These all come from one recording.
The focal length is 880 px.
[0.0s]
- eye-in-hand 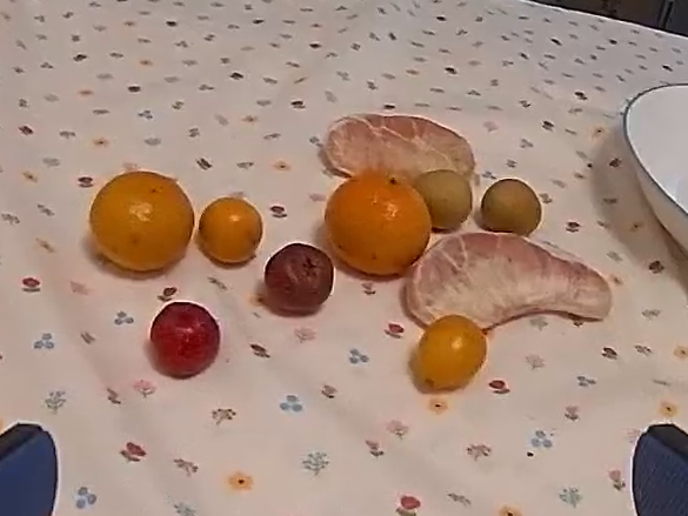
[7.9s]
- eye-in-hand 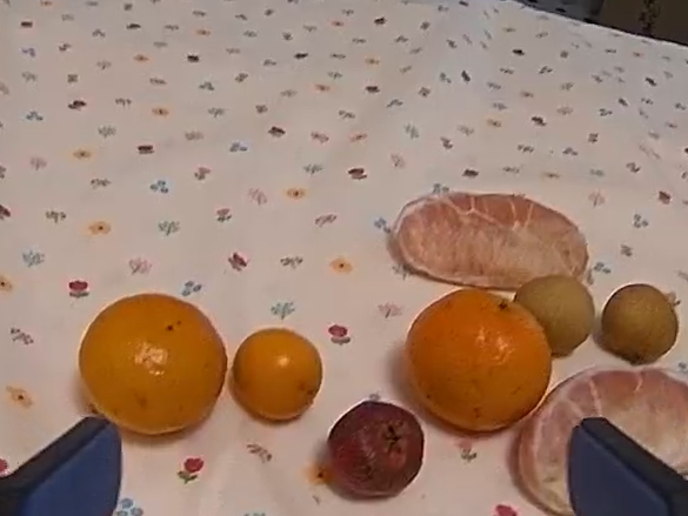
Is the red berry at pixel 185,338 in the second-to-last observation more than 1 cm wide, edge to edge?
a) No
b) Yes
b)
